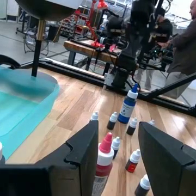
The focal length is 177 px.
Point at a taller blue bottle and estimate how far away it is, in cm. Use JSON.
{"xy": [130, 106], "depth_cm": 50.1}
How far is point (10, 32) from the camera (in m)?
4.479
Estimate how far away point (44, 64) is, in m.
0.777
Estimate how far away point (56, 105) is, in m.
0.509
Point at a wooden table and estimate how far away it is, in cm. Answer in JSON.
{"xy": [78, 103], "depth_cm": 56.2}
